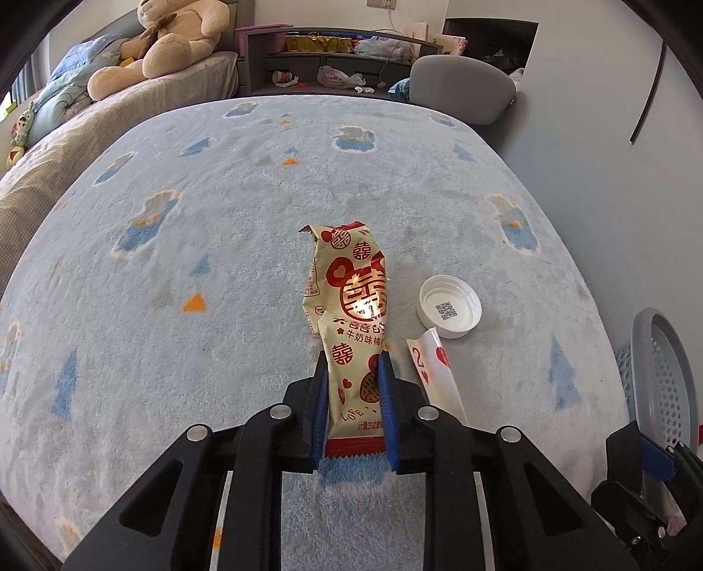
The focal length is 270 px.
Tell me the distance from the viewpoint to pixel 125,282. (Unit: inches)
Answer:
Pixel 125,282 sits about 5.6 inches away.
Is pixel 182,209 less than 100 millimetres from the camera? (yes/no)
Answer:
No.
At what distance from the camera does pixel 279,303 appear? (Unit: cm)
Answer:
I'd say 14.8 centimetres.
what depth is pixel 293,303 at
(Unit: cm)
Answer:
The depth is 15.0 centimetres.
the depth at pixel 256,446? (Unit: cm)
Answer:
Roughly 6.2 centimetres.
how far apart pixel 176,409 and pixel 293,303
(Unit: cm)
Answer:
About 8.8 centimetres, straight-line.
